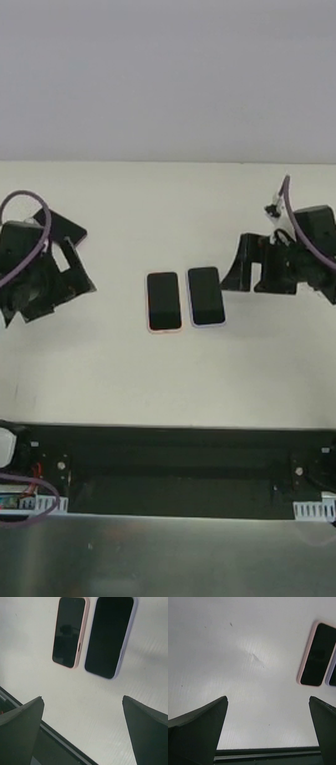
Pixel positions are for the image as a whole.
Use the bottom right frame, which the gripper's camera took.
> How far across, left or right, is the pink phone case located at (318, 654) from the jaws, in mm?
right: 115 millimeters
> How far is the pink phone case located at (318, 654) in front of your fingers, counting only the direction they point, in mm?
about 170 millimeters
